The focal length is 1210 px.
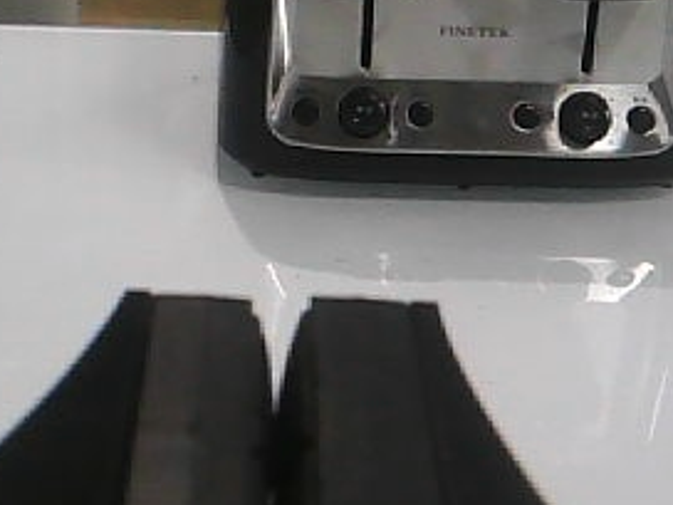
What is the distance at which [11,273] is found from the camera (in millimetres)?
554

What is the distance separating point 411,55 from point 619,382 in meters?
0.208

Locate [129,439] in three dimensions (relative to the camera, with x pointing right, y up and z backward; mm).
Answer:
(-15, -14, -92)

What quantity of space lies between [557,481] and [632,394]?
0.069 metres

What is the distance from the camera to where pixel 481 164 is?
0.638 m

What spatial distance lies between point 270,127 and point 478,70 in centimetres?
11.2

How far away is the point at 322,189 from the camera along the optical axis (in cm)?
65.5

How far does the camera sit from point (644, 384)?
495 millimetres

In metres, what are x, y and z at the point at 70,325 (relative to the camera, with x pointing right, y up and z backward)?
(-0.112, -0.031, -0.515)

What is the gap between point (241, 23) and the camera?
2.014 feet

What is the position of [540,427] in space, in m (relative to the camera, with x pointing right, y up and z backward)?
(0.075, -0.064, -0.465)

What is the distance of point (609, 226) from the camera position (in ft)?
2.059

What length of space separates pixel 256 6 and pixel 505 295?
19.2 cm

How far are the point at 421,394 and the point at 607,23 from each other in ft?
1.789

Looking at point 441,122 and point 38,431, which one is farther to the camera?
point 441,122

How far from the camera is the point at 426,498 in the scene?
8.7cm

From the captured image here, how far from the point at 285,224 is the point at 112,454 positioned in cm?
52.4

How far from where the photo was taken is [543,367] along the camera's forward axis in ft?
1.649

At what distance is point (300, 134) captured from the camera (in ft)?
2.072
